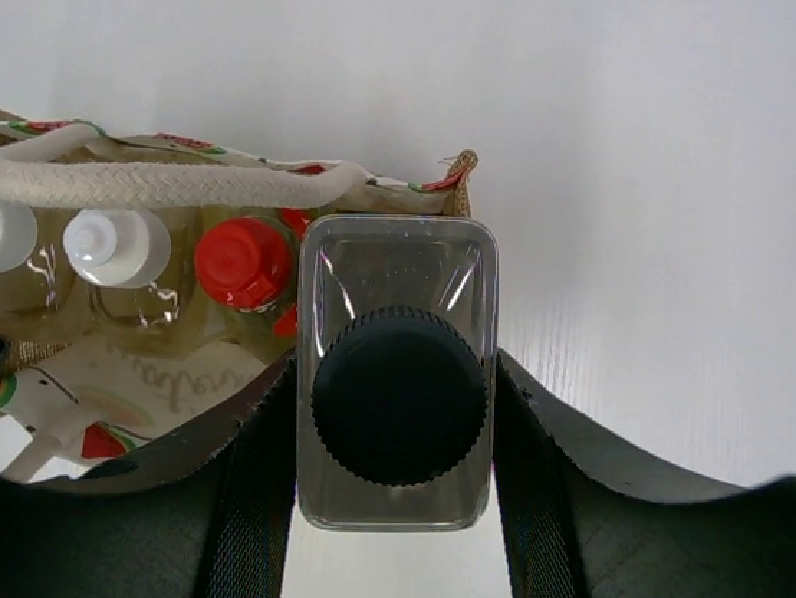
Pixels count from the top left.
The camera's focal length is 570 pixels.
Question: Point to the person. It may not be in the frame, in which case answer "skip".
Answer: skip

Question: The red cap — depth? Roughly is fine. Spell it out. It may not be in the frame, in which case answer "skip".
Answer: seventeen centimetres

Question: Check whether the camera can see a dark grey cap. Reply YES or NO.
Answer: YES

